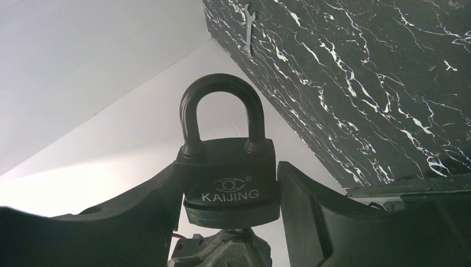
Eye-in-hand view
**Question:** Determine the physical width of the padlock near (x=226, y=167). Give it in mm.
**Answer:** Maybe 57 mm.

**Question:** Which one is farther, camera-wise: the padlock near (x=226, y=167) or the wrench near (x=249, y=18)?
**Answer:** The wrench is farther.

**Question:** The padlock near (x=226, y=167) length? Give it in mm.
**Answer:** It's 86 mm long.

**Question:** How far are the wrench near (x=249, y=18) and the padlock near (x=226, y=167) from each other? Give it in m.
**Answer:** Roughly 0.507 m in a straight line.

